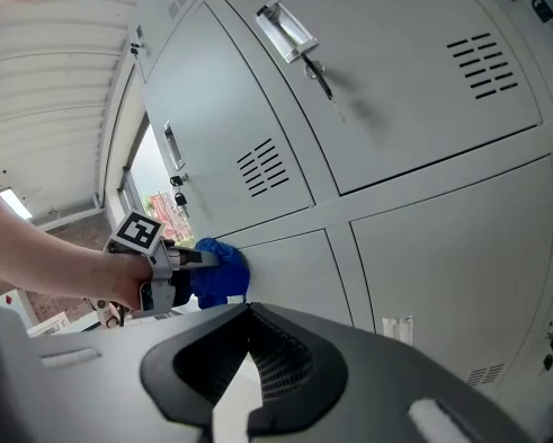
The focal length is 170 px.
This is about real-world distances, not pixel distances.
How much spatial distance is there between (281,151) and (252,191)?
6.9 centimetres

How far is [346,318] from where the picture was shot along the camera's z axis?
8.94 inches

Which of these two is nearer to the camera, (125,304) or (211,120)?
(125,304)

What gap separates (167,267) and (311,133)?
9.97 inches

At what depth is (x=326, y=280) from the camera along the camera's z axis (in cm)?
22.5

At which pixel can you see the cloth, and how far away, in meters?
[220,269], 0.285 meters

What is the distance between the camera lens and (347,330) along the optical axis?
73 millimetres

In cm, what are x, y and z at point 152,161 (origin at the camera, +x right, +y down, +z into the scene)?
(-159.9, -79.7, 180.2)

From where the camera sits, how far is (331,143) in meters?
0.17

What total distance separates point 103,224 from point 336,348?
474.2 centimetres

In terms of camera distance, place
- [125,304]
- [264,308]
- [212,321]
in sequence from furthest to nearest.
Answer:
1. [125,304]
2. [264,308]
3. [212,321]

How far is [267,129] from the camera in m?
0.20

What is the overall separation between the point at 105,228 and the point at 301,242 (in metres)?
4.63

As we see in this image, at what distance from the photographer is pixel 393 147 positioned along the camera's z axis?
0.14 m

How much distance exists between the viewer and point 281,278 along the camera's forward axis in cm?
26.3

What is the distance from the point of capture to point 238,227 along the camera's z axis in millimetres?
272

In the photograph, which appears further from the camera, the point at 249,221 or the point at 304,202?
the point at 249,221

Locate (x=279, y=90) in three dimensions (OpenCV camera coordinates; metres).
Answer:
(0.008, -0.152, 0.171)
